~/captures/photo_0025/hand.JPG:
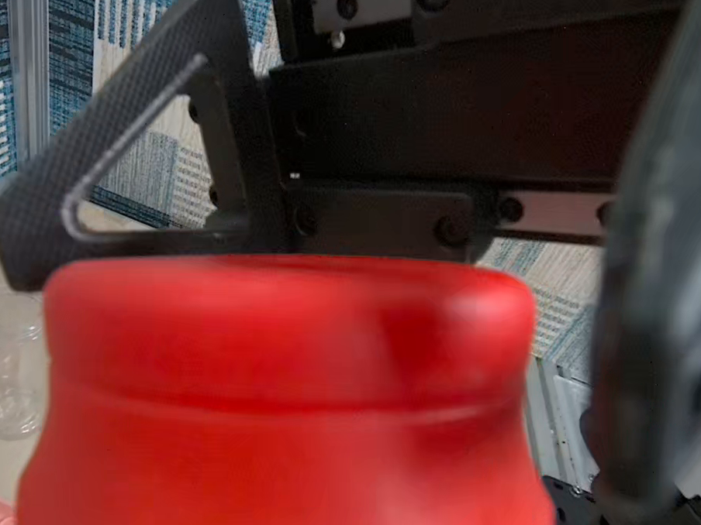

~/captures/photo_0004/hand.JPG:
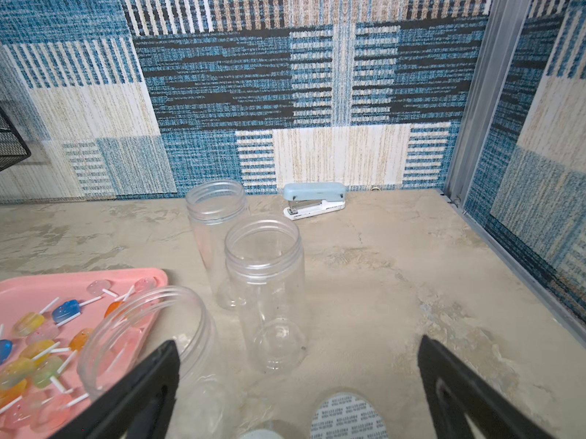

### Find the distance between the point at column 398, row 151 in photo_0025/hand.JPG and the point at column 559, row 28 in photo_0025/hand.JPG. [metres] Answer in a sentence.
From the point at column 398, row 151 in photo_0025/hand.JPG to the point at column 559, row 28 in photo_0025/hand.JPG it is 0.038 m.

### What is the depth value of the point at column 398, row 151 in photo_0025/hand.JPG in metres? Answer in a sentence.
The range from the camera to the point at column 398, row 151 in photo_0025/hand.JPG is 0.125 m.

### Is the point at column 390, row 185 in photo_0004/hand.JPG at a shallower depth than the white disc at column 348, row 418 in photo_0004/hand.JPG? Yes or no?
No.

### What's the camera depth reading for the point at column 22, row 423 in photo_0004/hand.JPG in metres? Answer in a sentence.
Looking through the camera, the point at column 22, row 423 in photo_0004/hand.JPG is about 0.193 m away.

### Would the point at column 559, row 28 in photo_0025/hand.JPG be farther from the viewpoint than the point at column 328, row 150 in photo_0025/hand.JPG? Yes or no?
No.

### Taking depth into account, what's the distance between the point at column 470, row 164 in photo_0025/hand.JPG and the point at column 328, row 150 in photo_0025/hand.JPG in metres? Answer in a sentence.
Measured in 3D, the distance from the point at column 470, row 164 in photo_0025/hand.JPG to the point at column 328, row 150 in photo_0025/hand.JPG is 0.035 m.

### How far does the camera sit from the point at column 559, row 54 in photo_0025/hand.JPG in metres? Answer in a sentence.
The image puts the point at column 559, row 54 in photo_0025/hand.JPG at a depth of 0.102 m.

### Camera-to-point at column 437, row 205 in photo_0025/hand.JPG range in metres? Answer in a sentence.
The image puts the point at column 437, row 205 in photo_0025/hand.JPG at a depth of 0.119 m.

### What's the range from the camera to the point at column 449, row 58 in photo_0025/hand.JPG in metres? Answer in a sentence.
The estimated depth of the point at column 449, row 58 in photo_0025/hand.JPG from the camera is 0.111 m.

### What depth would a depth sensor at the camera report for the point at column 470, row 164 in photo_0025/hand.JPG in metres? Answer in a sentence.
The camera is separated from the point at column 470, row 164 in photo_0025/hand.JPG by 0.118 m.

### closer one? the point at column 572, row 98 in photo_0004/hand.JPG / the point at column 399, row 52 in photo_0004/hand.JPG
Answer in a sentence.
Of the point at column 572, row 98 in photo_0004/hand.JPG and the point at column 399, row 52 in photo_0004/hand.JPG, the camera is closer to the point at column 572, row 98 in photo_0004/hand.JPG.

